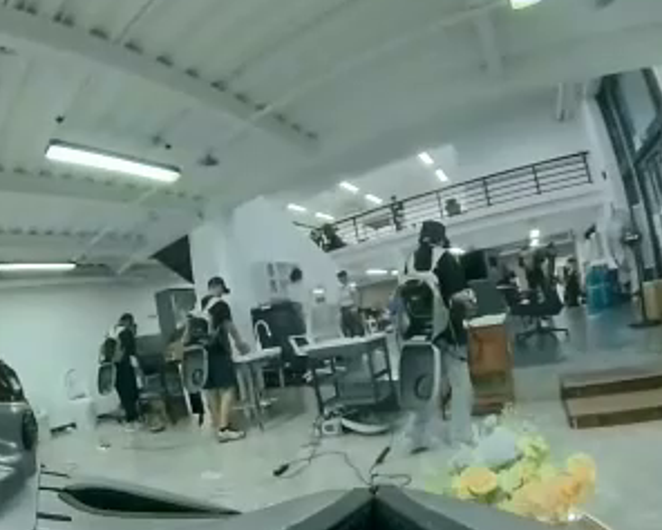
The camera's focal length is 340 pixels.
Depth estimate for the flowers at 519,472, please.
Depth: 35.0 centimeters.
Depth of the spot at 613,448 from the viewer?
The depth is 126.4 centimeters.
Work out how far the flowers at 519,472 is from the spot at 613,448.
Around 170.2 centimeters, point to point.
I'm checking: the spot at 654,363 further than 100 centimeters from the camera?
Yes.
